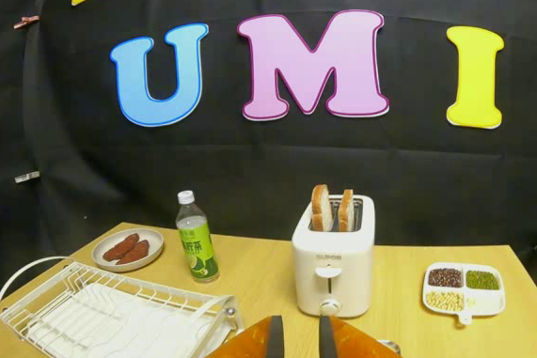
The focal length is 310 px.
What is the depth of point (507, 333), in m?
0.367
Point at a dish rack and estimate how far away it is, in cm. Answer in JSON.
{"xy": [127, 329], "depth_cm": 42.0}
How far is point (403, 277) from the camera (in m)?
0.559
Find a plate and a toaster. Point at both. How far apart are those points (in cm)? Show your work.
Plate: at (148, 235), depth ≈ 74.3 cm
Toaster: at (331, 254), depth ≈ 41.2 cm
Difference in the image plane ≈ 45.4 cm
Depth difference = 74.3 − 41.2 = 33.1 cm
Total distance = √(difference in the image plane² + depth difference²) = √(45.4² + 33.1²) = 56.2 cm
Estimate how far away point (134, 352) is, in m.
0.370
